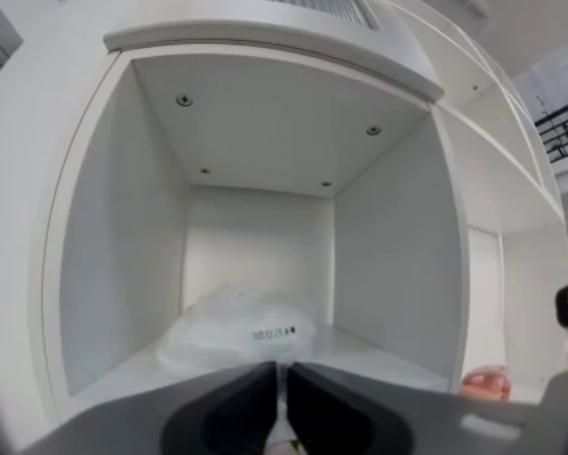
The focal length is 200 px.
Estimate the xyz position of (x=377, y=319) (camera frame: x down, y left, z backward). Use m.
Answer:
(0.106, -0.112, -0.209)

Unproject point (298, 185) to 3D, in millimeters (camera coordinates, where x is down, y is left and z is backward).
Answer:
(-70, -24, -334)

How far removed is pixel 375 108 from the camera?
0.171 meters

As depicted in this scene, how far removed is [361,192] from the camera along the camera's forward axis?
0.921ft

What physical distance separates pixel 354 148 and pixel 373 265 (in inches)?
5.64

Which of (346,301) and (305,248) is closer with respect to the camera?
(346,301)

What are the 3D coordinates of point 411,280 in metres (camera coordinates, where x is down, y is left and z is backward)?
(0.047, -0.123, -0.170)

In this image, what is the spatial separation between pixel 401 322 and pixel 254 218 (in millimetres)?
268

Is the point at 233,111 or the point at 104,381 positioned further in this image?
the point at 233,111

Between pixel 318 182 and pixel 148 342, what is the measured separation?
316 mm

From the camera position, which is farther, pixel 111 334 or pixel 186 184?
pixel 186 184

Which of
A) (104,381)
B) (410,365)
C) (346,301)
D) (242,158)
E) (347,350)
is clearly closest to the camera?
(104,381)

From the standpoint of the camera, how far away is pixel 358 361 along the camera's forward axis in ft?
0.532

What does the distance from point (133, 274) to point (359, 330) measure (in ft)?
0.895

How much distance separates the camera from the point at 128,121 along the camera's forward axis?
128 millimetres

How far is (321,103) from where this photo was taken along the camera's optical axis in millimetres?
173

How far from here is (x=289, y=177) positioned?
1.018 ft

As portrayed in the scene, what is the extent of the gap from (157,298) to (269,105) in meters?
0.236

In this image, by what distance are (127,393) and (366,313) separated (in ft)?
0.852

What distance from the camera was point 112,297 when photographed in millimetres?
113

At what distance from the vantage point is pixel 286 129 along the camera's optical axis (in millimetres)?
209

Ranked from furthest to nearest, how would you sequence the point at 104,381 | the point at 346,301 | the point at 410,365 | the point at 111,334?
the point at 346,301 > the point at 410,365 > the point at 111,334 > the point at 104,381

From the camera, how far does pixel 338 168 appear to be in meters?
0.276
